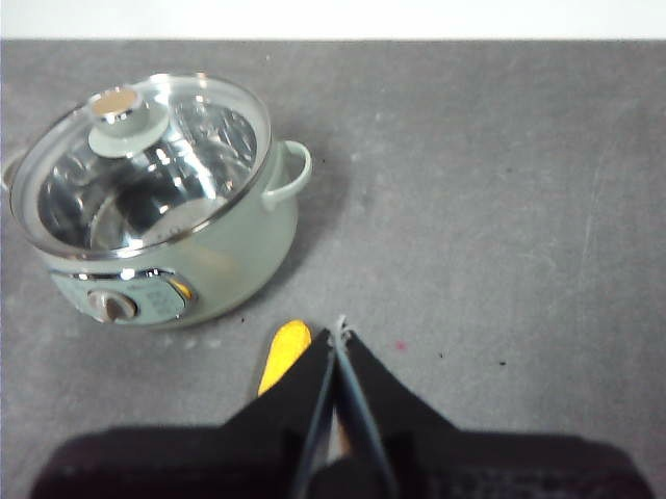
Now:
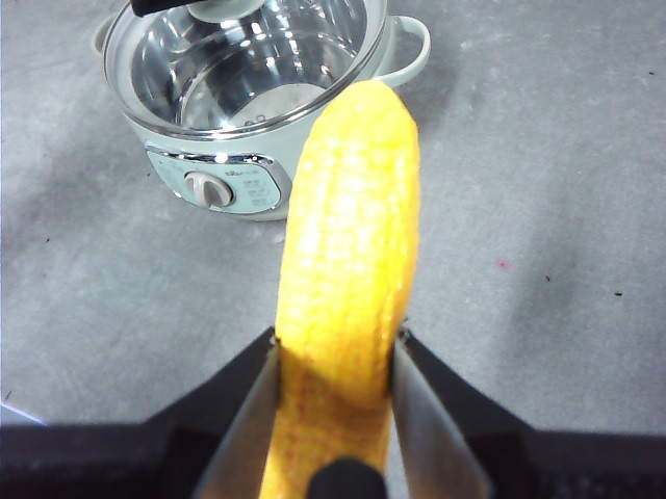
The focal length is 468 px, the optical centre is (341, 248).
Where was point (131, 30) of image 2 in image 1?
[40, 163]
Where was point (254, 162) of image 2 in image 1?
[155, 276]
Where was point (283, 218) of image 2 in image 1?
[193, 324]
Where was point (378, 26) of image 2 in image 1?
[264, 151]
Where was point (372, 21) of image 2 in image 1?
[260, 146]
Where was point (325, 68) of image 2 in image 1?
[227, 182]
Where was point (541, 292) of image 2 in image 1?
[436, 369]
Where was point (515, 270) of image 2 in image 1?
[412, 351]
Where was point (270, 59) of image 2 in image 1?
[176, 179]
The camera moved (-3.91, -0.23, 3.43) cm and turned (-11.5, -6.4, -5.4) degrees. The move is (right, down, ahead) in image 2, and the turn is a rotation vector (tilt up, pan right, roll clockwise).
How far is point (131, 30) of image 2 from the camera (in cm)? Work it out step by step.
Same point in image 1: (40, 163)
Lens distortion: small
With the camera's turn undone = (40, 163) rotated by (11.5, 6.4, 5.4) degrees = (107, 43)
Parallax in x = 107 - 131 = -24 px
Pixels from centre = 107 - 341 = -234 px
Depth = (focal length · move right - pixels from centre · move ahead) / parallax = (468 · (-3.91) - (-234) · 3.43) / (-24) = (-1829.88 - (-802.62)) / (-24) = -1027.26 / (-24) = 42.8 cm
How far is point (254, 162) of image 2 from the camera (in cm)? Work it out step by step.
Same point in image 1: (155, 276)
Lens distortion: small
With the camera's turn undone = (155, 276) rotated by (11.5, 6.4, 5.4) degrees = (214, 167)
Parallax in x = 214 - 254 = -40 px
Pixels from centre = 214 - 341 = -127 px
Depth = (focal length · move right - pixels from centre · move ahead) / parallax = (468 · (-3.91) - (-127) · 3.43) / (-40) = (-1829.88 - (-435.61)) / (-40) = -1394.27 / (-40) = 34.9 cm
